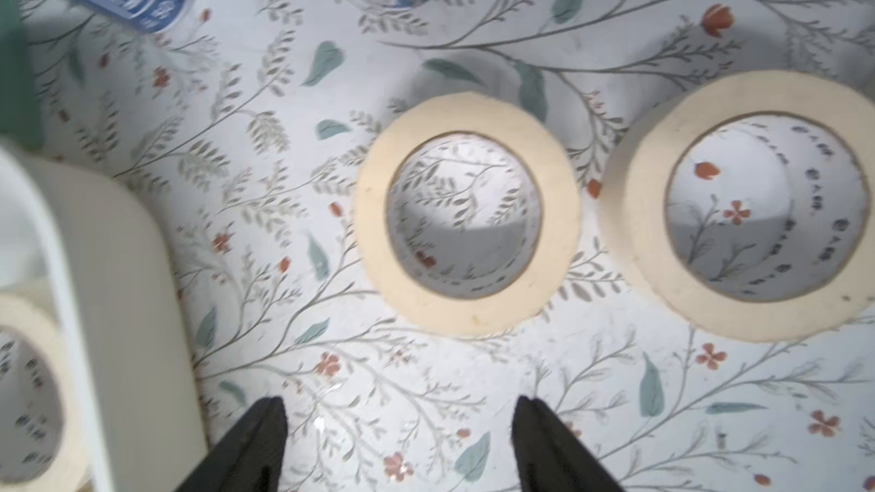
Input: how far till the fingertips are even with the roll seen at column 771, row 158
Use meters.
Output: 0.127
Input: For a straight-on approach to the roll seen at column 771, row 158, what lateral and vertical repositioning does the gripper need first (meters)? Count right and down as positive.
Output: +0.196, -0.022
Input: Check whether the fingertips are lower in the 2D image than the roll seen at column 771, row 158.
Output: yes
